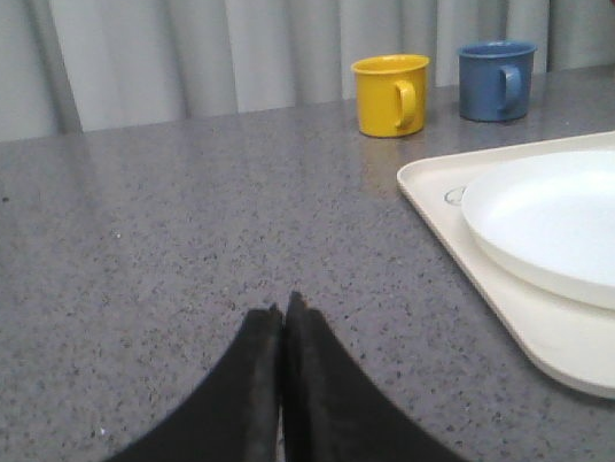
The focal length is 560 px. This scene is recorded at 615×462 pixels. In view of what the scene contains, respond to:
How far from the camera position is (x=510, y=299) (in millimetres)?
300

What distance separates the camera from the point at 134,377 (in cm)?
27.1

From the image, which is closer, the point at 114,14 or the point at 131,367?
the point at 131,367

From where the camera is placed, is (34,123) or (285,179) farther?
(34,123)

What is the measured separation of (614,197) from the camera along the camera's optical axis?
0.395 m

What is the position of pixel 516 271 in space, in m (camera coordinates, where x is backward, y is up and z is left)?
(-0.309, -0.022, -0.112)

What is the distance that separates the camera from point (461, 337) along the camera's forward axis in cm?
27.8

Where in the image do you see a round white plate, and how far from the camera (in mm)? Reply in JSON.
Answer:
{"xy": [573, 217], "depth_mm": 374}

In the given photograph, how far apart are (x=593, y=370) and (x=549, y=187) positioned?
194 millimetres

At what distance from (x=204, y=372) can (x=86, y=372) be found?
0.200ft

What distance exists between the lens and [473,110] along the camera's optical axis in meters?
0.587

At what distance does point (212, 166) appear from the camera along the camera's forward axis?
1.775 feet

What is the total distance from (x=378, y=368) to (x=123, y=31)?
0.555 m

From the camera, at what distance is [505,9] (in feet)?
2.370

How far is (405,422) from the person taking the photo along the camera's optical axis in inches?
3.04

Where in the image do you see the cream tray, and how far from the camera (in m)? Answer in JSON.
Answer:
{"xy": [435, 195], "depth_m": 0.426}

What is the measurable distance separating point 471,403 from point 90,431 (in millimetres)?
162

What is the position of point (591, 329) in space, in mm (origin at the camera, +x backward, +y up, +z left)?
(-275, -46, -134)

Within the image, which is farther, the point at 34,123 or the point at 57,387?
the point at 34,123
